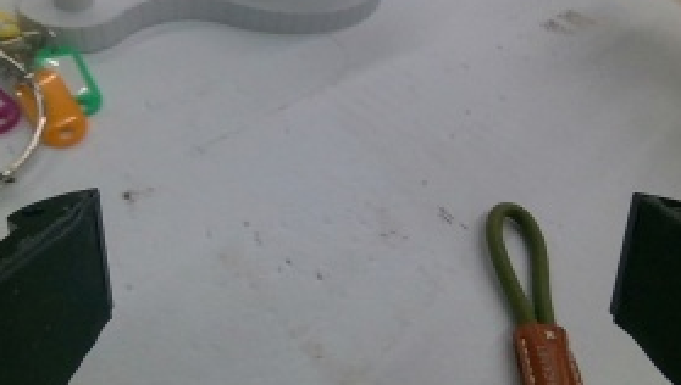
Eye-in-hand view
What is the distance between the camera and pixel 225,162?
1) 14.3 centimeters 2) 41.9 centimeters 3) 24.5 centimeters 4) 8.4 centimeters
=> 3) 24.5 centimeters
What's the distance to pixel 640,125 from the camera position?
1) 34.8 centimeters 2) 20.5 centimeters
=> 1) 34.8 centimeters
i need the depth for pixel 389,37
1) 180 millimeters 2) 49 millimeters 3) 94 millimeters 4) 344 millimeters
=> 4) 344 millimeters
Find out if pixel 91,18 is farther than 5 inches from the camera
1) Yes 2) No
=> 1) Yes
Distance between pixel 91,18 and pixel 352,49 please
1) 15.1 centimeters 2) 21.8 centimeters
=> 1) 15.1 centimeters
